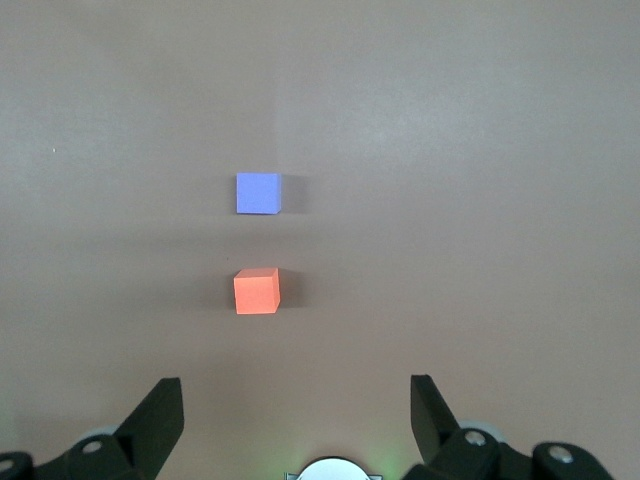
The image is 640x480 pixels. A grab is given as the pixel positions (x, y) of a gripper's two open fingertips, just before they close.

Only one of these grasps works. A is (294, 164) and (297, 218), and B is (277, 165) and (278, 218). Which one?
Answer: B

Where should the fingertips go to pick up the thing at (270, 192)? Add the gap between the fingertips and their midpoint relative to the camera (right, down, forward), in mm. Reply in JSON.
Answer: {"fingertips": [[247, 167], [271, 217]], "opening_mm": 87, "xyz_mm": [-99, -78, 614]}

